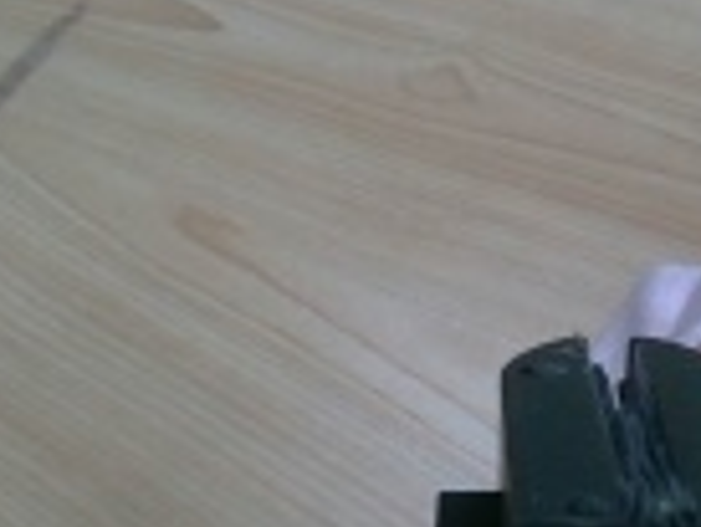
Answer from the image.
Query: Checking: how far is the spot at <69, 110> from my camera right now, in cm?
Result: About 31.8 cm.
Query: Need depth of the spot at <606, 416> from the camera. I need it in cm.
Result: About 9.1 cm.
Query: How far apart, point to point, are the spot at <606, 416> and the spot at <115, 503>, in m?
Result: About 0.164 m.
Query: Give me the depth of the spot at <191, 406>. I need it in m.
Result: About 0.242 m.
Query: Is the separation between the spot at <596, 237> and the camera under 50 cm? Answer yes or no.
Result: Yes.
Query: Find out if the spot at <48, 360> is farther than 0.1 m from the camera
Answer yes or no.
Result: Yes.
